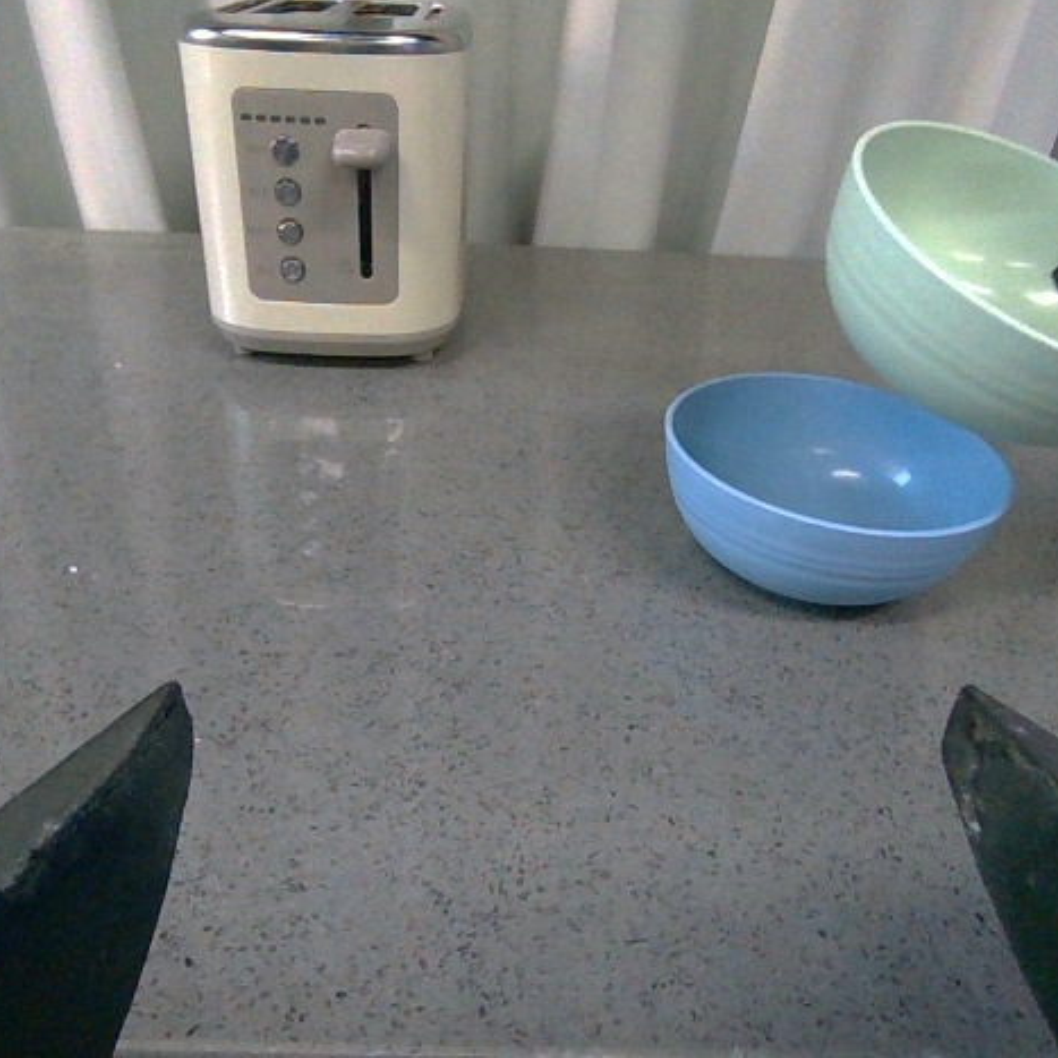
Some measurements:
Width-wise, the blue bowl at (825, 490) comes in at 0.13m.
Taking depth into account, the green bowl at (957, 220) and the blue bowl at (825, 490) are 0.12m apart.
